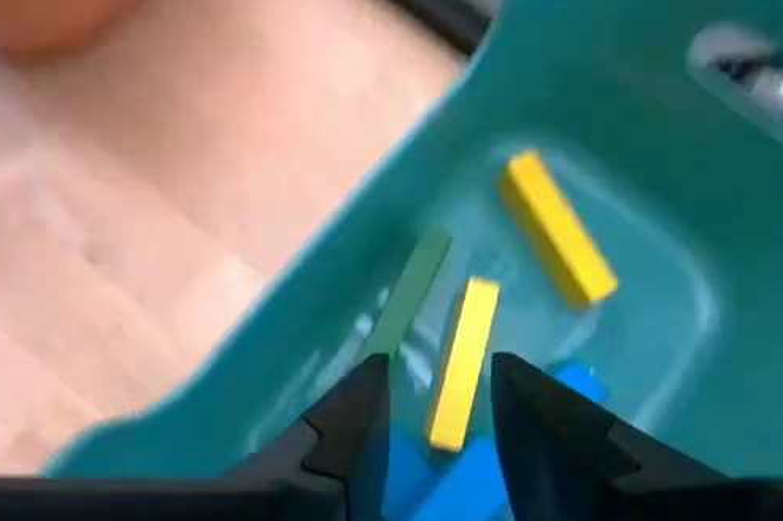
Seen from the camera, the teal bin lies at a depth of 23 centimeters.
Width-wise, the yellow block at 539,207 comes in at 2 centimeters.
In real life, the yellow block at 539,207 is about 8 centimeters long.
